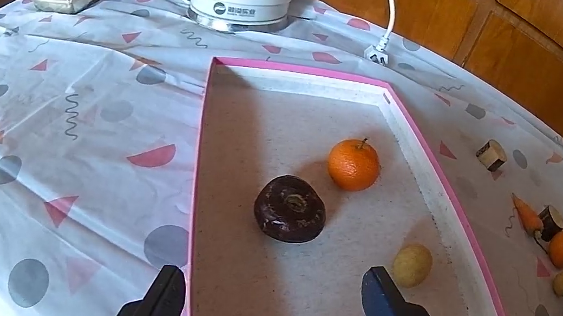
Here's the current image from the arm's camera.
Operator: Guess how far the yellow fruit at x=411, y=266 is from the lens. Give it in cm. A rough figure will do.
Robot: 19 cm
Operator: the dark fruit at x=288, y=207, width
Give it in cm. A rough figure will do.
Robot: 4 cm
Operator: How far does the dark fruit at x=288, y=207 lie from the point of view of this shot, in cm? A rough figure will do.
Robot: 20 cm
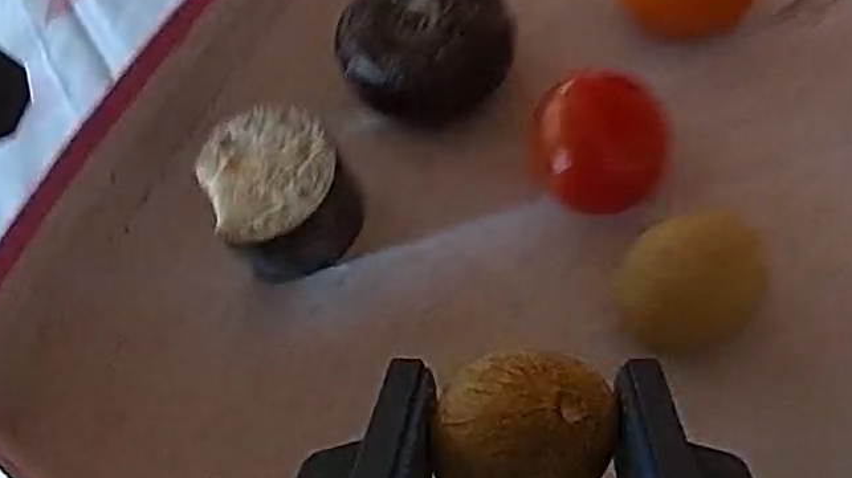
Operator: Guess how far the tomato is from the lens. Give it in cm. A rough figure will do.
Robot: 16 cm
Operator: the tomato, width
Give it in cm. A rough figure will do.
Robot: 3 cm
Operator: How far does the dark round fruit at x=424, y=45 lie from the point of view of this shot, in cm? A rough figure will do.
Robot: 18 cm
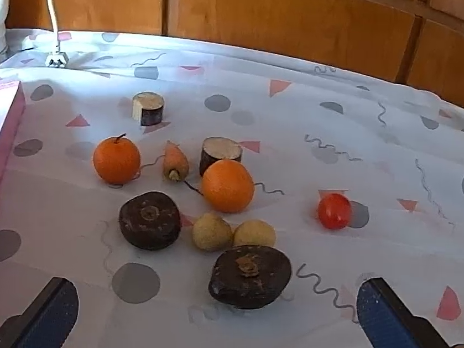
Operator: Guess how far the small red tomato is from the lens. Give it in cm. A rough figure will do.
Robot: 25 cm
Operator: How far does the small yellow-brown fruit at x=253, y=230 lie from the point of view of this shot, in cm? A rough figure will do.
Robot: 23 cm
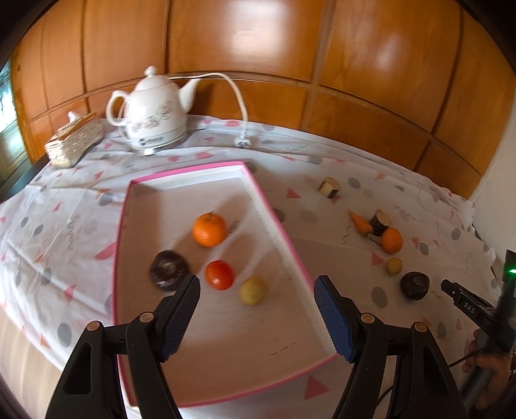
Operator: Guess how far the dark brown fruit at x=169, y=269 is from the lens. Give it in cm. A rough figure will do.
Robot: 18 cm
Operator: How far does the white ceramic kettle lie from the point of view of this shot, in cm? A rough figure will do.
Robot: 31 cm
